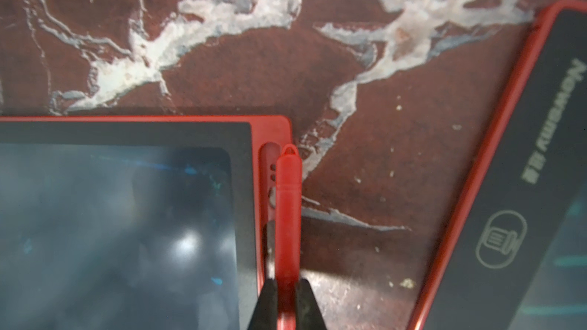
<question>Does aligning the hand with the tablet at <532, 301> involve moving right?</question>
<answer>Yes</answer>
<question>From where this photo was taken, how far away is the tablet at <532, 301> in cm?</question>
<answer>8.9</answer>
